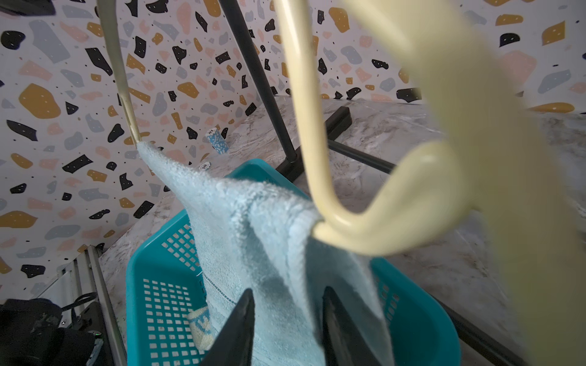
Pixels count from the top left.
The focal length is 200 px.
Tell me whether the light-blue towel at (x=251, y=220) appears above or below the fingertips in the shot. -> Above
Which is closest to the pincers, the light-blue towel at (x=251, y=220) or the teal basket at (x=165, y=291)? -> The light-blue towel
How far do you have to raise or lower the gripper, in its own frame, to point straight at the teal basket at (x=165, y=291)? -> Down by 7.7 inches
